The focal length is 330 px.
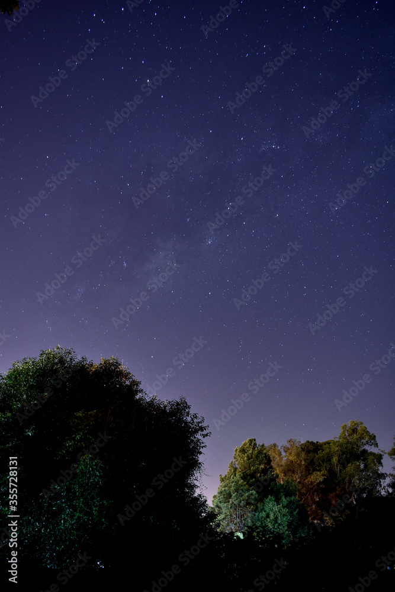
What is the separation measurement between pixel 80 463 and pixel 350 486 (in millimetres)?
41903

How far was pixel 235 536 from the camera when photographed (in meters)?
9.73

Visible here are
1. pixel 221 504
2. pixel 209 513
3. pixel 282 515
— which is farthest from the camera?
pixel 221 504

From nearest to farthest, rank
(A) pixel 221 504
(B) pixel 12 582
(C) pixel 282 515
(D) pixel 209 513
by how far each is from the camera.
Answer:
(B) pixel 12 582, (D) pixel 209 513, (C) pixel 282 515, (A) pixel 221 504

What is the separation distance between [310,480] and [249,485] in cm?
810

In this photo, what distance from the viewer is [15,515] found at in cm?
1047

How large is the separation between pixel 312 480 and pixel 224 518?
12325 millimetres

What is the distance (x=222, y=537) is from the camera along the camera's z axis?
9.61 metres

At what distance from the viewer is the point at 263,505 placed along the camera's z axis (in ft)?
117

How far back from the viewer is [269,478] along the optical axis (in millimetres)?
40500

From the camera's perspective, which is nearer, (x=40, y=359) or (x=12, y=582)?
(x=12, y=582)

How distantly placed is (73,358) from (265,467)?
128 feet

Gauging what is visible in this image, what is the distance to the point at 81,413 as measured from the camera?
45.1 ft

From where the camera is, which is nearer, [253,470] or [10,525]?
[10,525]

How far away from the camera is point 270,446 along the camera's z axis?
154 ft

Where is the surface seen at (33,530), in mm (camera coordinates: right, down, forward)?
(-5361, 7674, 10625)

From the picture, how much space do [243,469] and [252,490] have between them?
211 inches

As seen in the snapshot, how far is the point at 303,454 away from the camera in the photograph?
44.8m

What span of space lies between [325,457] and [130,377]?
3786cm

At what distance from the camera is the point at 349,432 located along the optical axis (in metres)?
44.3

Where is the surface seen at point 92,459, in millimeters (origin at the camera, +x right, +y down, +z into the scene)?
(-4086, 6347, 12602)

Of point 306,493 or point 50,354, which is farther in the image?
point 306,493

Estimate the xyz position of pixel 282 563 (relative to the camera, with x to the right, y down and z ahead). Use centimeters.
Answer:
(222, 696, 846)
